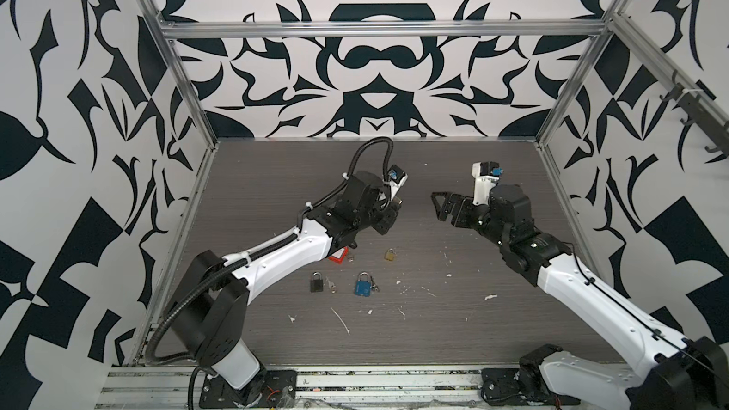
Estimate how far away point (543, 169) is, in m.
1.204
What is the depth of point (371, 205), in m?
0.672
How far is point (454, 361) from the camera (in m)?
0.795
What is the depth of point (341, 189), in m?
0.666
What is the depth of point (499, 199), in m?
0.611
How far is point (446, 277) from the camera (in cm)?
92.5
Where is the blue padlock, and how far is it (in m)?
(362, 288), 0.891 m
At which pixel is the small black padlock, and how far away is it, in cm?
(316, 284), 90.1 cm
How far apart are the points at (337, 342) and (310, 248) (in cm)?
38.8
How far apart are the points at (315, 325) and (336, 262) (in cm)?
16.6
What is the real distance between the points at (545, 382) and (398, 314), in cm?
33.5
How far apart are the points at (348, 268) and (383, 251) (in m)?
0.108
